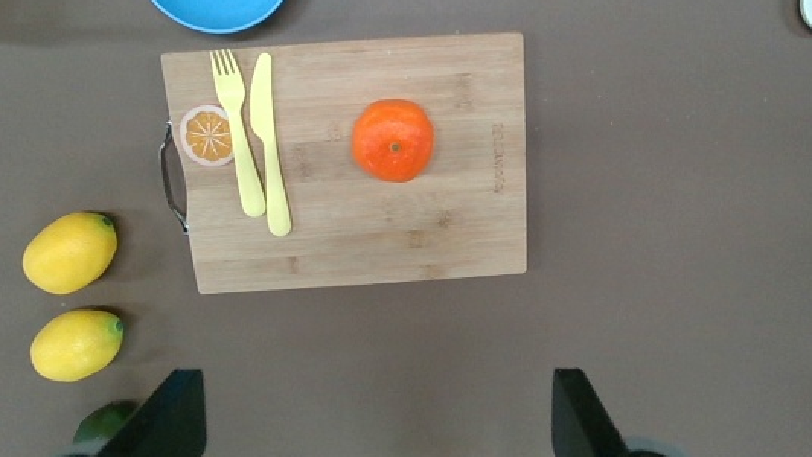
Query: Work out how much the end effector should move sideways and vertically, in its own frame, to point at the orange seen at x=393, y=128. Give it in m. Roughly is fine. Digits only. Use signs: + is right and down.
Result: -0.01, -0.06
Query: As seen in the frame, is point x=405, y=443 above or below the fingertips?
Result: below
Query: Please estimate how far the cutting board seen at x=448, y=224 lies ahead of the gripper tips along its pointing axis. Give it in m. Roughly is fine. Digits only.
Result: 0.41
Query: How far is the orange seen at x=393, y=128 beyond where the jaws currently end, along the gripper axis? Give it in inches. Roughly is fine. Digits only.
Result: 13
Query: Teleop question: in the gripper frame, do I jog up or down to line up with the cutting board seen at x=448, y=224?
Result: down
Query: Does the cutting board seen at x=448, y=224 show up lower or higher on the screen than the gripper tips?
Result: higher
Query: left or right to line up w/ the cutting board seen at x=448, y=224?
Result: right
